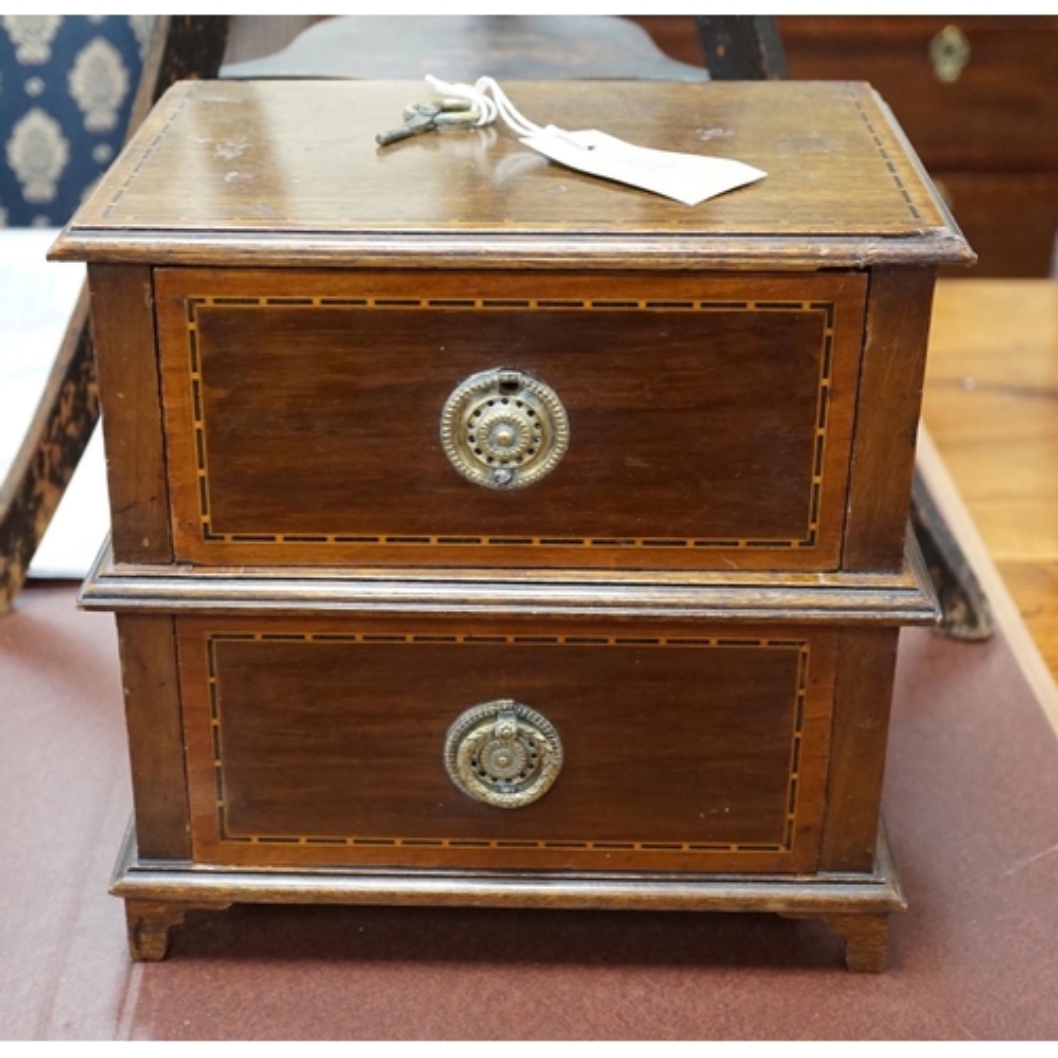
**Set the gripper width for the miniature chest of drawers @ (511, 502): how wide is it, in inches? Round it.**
I'd put it at 11 in.

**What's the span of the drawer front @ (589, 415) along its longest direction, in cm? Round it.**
Somewhere around 21 cm.

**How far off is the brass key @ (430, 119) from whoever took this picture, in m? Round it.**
That's 0.89 m.

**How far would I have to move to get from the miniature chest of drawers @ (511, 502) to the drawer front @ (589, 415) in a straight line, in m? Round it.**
0.04 m

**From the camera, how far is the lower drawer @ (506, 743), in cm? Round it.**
The lower drawer @ (506, 743) sits about 87 cm away.

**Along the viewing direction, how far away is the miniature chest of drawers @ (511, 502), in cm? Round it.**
83 cm.

